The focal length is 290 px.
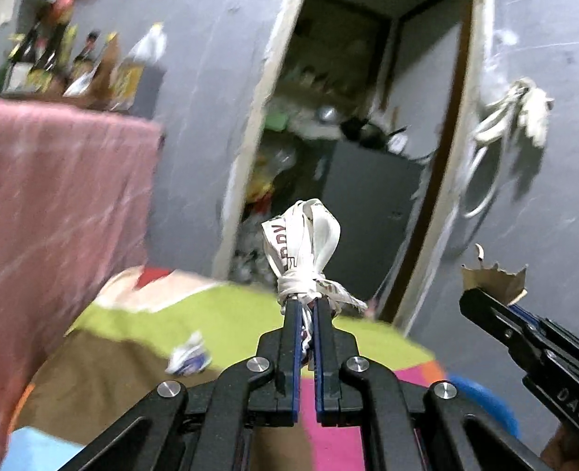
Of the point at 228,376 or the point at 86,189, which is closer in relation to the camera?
the point at 228,376

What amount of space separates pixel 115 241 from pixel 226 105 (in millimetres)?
443

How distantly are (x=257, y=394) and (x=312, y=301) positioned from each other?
0.198 ft

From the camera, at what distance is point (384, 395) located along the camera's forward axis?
63 millimetres

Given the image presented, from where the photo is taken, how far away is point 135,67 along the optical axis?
46.7cm

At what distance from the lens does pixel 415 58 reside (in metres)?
1.414

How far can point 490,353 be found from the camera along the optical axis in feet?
2.251

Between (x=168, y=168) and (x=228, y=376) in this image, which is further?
(x=168, y=168)

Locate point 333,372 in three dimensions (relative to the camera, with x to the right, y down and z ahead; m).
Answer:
(0.012, 0.040, 0.076)

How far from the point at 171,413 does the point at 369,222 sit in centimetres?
125.5

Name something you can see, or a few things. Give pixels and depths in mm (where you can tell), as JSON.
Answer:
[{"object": "multicoloured bedspread", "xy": [228, 322], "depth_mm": 360}, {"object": "pink blanket", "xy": [23, 223]}, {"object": "open doorway", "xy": [357, 162], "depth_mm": 1147}]

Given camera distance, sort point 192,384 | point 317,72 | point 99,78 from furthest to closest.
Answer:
point 317,72 > point 99,78 > point 192,384

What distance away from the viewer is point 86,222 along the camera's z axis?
1.050 feet

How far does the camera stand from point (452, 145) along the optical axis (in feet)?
2.845

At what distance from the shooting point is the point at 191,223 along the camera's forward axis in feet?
2.464

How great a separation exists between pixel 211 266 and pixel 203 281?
38.0 centimetres

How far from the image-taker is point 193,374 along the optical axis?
0.262m

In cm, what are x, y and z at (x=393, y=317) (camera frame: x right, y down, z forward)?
(41.0, 32.6, 105.4)
